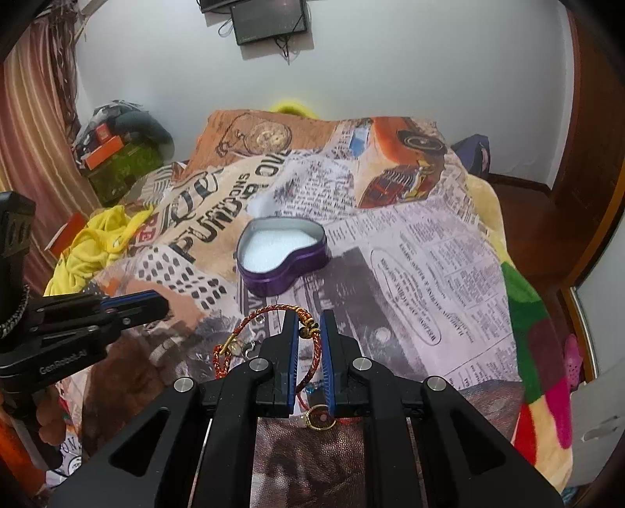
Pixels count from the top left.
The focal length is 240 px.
How wide does the hand have to open to take the purple heart-shaped tin @ (276, 249)? Maybe 9.8cm.
How far is the yellow cloth @ (100, 244) from where the picture was taken? Depth: 48.1cm.
At what distance from the camera does the purple heart-shaped tin @ (276, 249) appear? About 26.0cm.
Depth estimate for the newspaper-print blanket @ (415, 281), please. The camera is 22.4cm from the newspaper-print blanket @ (415, 281).
How far is the newspaper-print blanket @ (415, 281) from the yellow cloth @ (100, 244)? About 71.5cm.
